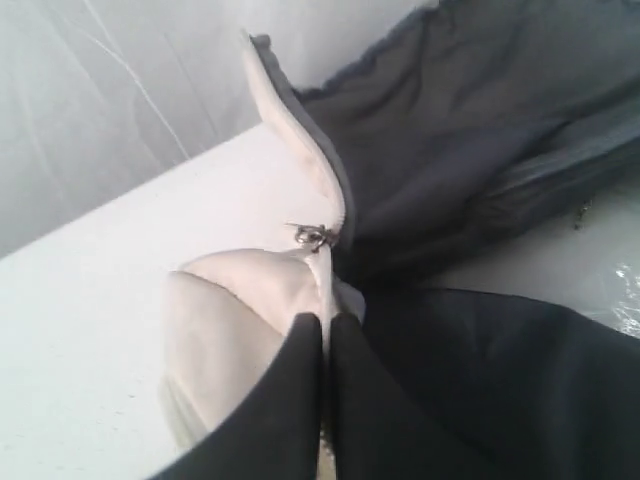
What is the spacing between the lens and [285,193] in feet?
1.605

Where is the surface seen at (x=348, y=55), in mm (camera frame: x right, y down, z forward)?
(39, -210, 638)

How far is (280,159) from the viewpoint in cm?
53.5

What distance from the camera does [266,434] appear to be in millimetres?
70

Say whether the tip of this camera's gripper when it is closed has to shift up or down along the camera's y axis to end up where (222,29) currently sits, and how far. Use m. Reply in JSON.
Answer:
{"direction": "up", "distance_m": 0.245}

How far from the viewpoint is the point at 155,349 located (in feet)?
1.323

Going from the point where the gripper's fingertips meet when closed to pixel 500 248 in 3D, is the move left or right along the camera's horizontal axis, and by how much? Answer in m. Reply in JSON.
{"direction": "right", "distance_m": 0.115}

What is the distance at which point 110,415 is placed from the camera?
37.5cm

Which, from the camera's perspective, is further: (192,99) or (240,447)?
(192,99)

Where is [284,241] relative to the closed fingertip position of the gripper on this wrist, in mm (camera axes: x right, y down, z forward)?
(-32, -11, 323)

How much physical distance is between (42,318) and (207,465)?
470 mm

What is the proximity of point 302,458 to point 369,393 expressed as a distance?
21mm

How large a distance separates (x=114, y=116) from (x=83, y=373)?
0.979 ft

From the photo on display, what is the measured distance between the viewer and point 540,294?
29.1 cm

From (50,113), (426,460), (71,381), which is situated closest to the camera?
(426,460)

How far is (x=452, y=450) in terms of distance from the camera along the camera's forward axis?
6.6 cm

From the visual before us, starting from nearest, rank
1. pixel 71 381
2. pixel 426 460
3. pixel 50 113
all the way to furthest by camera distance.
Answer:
pixel 426 460 < pixel 71 381 < pixel 50 113

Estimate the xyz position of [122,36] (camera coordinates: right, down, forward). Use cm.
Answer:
(-20.6, -19.1, 52.4)

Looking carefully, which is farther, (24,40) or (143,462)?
(24,40)

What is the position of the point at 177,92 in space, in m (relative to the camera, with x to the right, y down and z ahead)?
(-0.167, -0.148, 0.585)

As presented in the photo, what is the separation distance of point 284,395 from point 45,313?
18.11 inches

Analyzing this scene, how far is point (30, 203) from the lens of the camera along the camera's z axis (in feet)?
1.958

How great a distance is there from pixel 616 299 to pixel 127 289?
0.388 metres

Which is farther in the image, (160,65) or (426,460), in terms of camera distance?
(160,65)

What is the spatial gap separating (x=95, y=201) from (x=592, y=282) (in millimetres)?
561

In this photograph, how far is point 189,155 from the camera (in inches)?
25.25

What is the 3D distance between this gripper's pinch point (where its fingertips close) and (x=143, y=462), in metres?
0.291
